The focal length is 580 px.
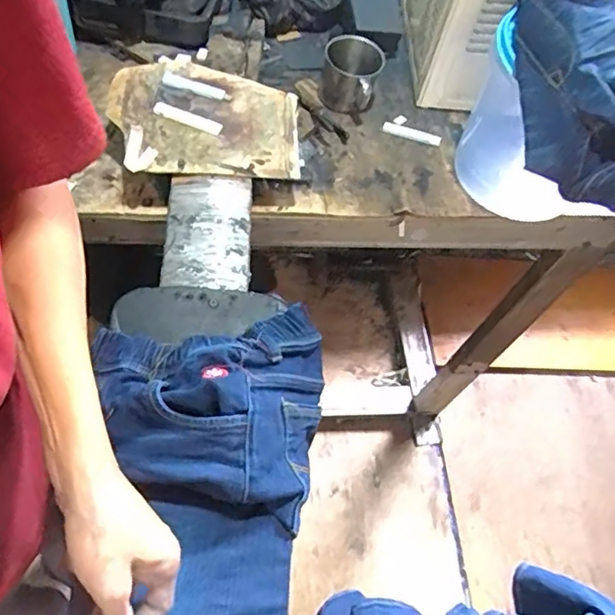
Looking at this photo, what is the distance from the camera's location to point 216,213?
65.8cm

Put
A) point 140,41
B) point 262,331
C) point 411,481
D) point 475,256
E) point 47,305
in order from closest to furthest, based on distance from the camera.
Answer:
point 47,305, point 262,331, point 140,41, point 411,481, point 475,256

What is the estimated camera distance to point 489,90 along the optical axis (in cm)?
81.9

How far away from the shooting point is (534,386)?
1578 millimetres

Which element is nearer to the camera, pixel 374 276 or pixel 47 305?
pixel 47 305

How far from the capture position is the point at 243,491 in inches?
18.88

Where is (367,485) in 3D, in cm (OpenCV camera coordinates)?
(14.1, 43.0, 143.9)

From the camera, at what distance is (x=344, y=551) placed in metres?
1.373

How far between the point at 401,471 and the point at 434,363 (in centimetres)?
28.7

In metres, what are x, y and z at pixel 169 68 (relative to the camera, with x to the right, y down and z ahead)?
(-0.187, -0.322, 0.763)

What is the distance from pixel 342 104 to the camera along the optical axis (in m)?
0.839

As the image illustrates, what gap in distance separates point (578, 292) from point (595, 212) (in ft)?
3.500

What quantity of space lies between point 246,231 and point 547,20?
1.231 feet

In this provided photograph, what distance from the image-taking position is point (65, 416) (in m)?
0.388

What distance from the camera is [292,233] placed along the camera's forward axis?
2.585 ft

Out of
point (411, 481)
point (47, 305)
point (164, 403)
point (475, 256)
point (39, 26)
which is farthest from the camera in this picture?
point (475, 256)

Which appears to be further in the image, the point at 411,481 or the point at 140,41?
the point at 411,481

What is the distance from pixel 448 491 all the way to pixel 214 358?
1.113 meters

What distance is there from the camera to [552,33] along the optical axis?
59.6cm

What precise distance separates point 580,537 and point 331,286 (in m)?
0.876

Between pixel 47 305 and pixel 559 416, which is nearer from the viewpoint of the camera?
pixel 47 305

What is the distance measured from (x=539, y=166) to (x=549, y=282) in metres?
0.446

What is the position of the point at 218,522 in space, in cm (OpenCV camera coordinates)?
(-7.7, 18.4, 49.7)
